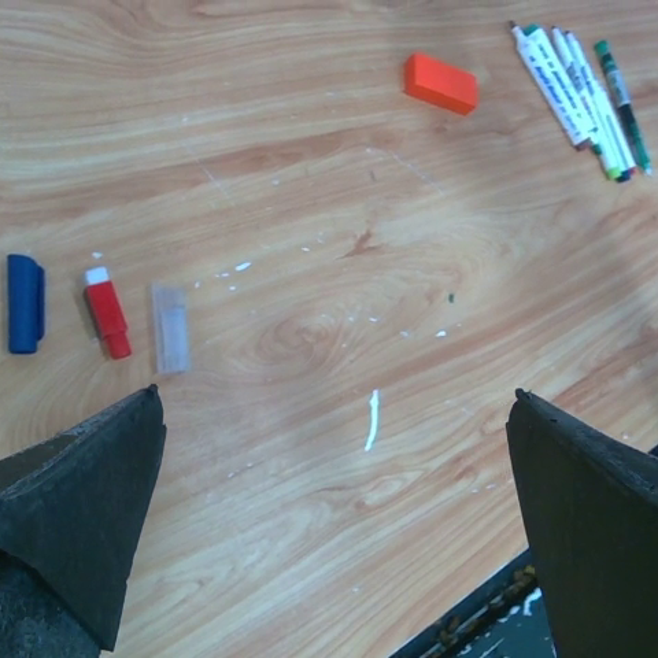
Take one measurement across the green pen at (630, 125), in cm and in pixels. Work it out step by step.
True size: about 12.0 cm
Endpoints: (600, 41), (649, 175)
Size in pixels = sqrt((649 - 600)^2 + (175 - 41)^2) = 143 px
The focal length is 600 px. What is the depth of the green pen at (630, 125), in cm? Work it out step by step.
Distance from the camera = focal length * true size / size in pixels = 600 * 12.0 / 143 = 50.3 cm
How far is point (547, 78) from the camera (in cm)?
44.5
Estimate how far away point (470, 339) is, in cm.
36.5
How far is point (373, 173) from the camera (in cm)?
35.8
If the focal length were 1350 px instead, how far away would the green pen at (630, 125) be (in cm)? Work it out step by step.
Distance from the camera = focal length * true size / size in pixels = 1350 * 12.0 / 143 = 113.3 cm
